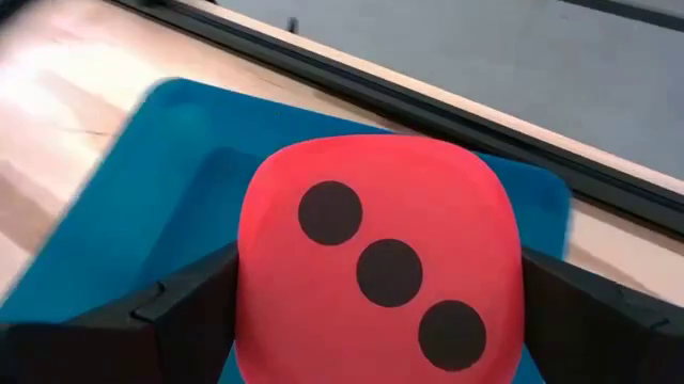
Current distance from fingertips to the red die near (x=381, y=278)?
2.5 cm
